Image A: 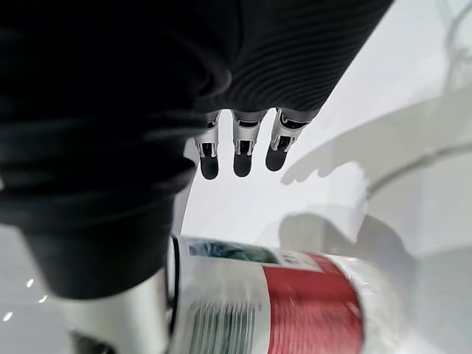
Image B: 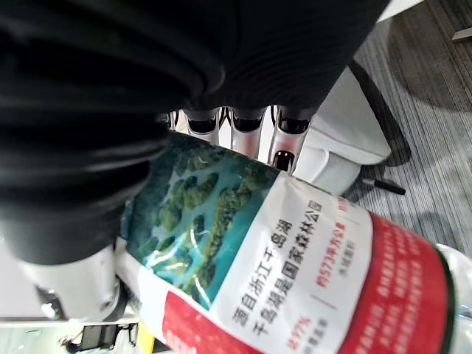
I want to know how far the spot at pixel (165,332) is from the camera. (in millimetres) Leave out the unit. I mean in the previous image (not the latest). 75
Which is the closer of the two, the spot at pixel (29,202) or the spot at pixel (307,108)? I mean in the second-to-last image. spot at pixel (29,202)
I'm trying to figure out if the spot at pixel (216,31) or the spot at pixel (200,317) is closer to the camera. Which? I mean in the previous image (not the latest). spot at pixel (216,31)
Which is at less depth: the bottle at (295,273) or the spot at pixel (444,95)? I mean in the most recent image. bottle at (295,273)
